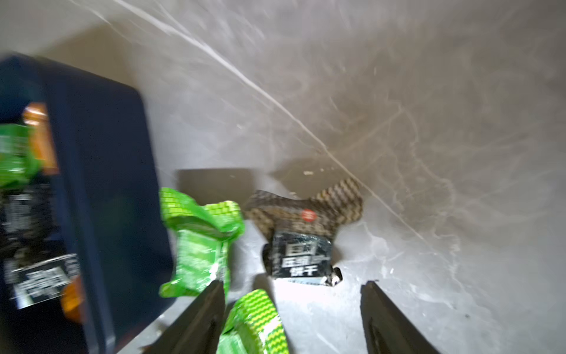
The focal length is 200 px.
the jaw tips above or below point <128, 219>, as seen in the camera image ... Below
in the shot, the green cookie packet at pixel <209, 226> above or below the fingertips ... Above
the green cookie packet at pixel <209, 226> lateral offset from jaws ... Left: 58 millimetres
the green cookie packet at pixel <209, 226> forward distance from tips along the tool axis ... 52 millimetres
